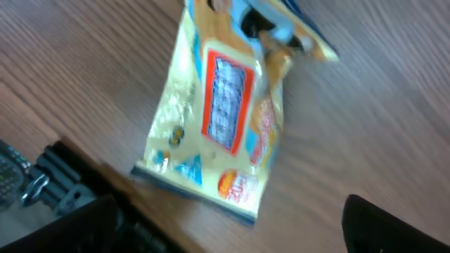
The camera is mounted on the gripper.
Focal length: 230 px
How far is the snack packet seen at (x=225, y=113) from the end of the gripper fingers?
Distance from the claw tips to the snack packet seen at (x=225, y=113) is estimated at 103 mm.
